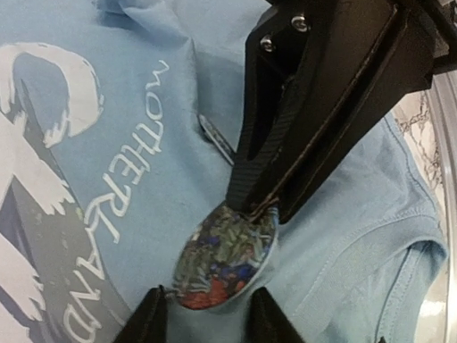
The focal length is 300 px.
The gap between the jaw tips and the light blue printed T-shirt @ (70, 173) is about 0.092 m.
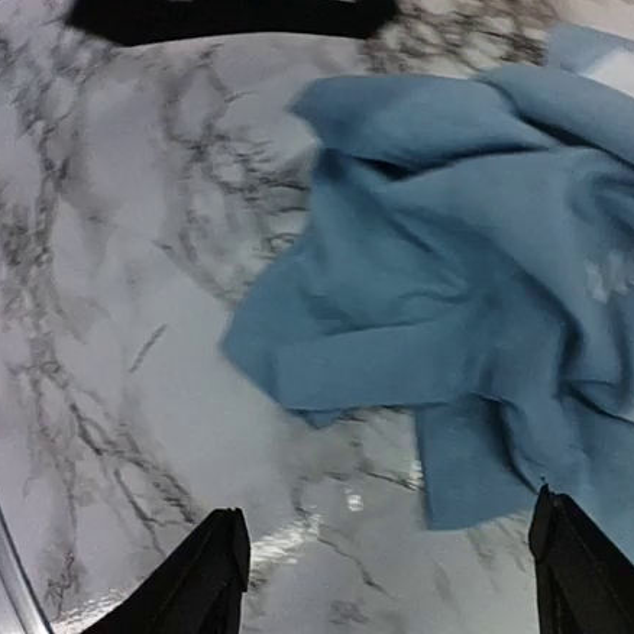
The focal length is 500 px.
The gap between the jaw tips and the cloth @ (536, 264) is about 0.094 m.
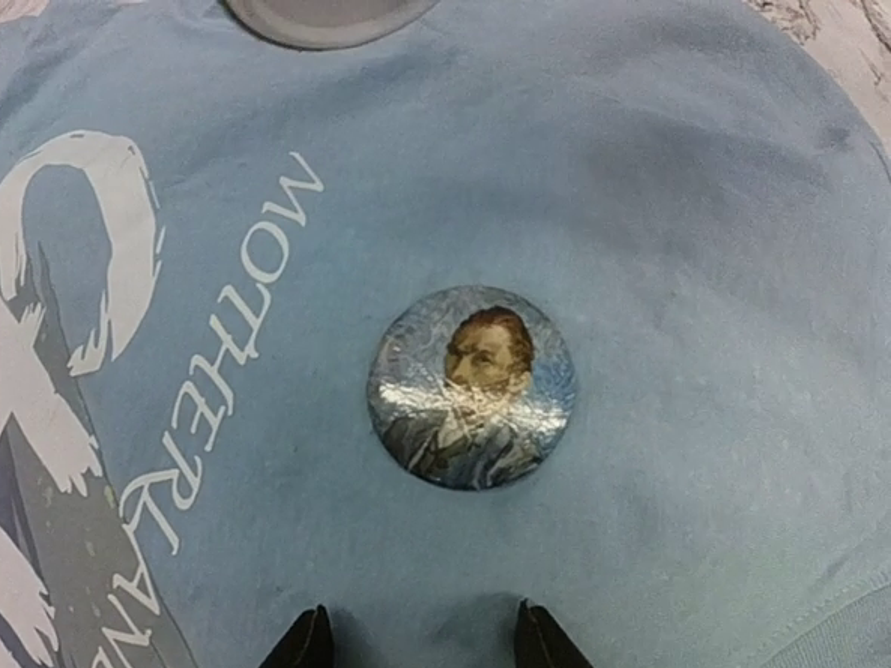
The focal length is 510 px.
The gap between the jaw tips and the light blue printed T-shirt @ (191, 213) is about 0.120 m.
